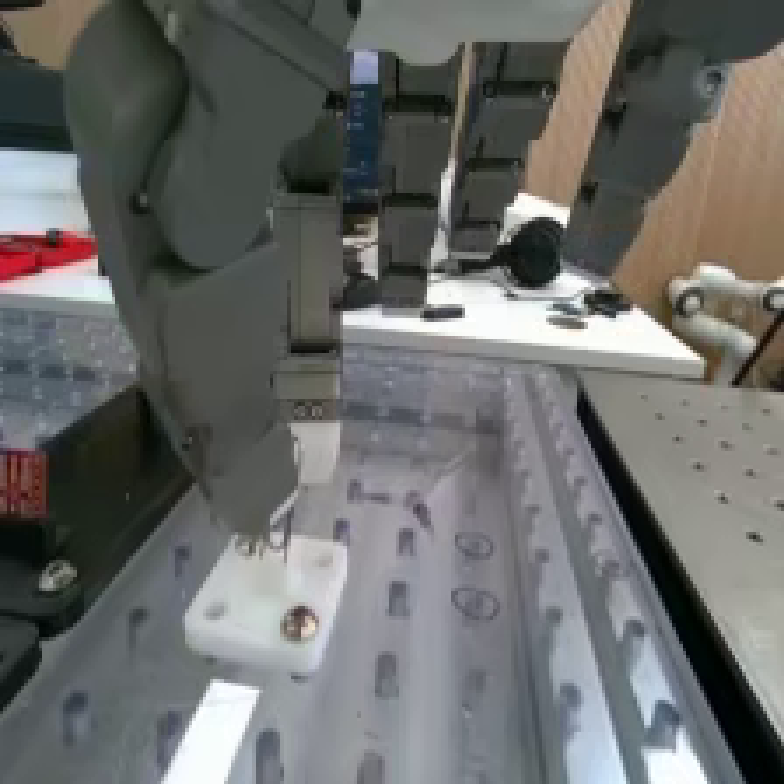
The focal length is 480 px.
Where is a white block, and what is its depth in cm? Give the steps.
Position in the image: (264, 610)
Edges: (205, 582), (334, 615)
Apparent size = sqrt((334 - 205)^2 + (615 - 582)^2) = 133 px
Real size: about 4.0 cm
Distance from the camera = focal length * real size / apparent size = 480 * 4.0 / 133 = 14.4 cm
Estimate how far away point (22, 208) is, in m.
1.060
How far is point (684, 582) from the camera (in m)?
0.173
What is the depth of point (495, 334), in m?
0.644
